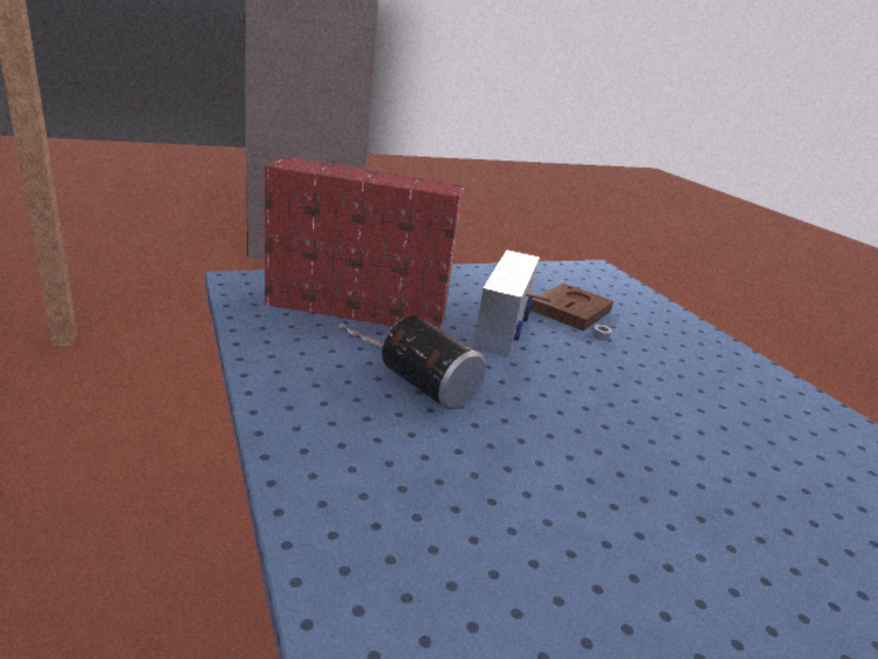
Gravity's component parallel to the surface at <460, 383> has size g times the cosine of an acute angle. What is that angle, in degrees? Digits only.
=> 0
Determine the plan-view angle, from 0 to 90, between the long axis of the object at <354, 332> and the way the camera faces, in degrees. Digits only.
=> 57
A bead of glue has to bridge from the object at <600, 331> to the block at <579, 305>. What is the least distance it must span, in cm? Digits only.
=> 1.3
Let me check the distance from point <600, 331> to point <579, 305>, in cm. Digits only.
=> 7.8
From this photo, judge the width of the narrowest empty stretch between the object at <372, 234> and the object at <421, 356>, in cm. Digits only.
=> 8.3
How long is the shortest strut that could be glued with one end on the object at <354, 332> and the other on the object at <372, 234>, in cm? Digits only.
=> 3.0
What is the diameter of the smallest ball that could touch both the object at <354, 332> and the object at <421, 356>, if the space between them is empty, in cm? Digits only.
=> 2.8
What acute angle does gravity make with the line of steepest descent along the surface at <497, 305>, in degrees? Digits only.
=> 0
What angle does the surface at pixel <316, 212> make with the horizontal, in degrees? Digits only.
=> 90
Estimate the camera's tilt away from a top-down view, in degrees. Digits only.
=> 64
